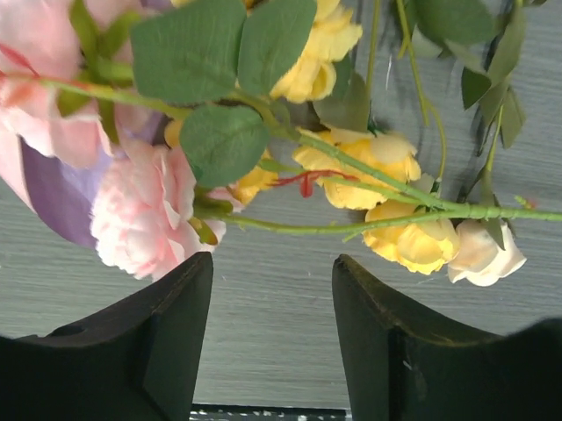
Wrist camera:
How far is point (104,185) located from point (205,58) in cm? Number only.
7.8
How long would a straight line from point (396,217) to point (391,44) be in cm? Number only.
9.0
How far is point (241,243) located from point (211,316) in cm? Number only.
6.2
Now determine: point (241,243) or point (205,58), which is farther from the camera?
point (241,243)
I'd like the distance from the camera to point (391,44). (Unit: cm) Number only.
19.5
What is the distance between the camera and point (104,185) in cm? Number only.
16.5
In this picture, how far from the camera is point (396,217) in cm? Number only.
20.2
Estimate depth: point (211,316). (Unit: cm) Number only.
26.1
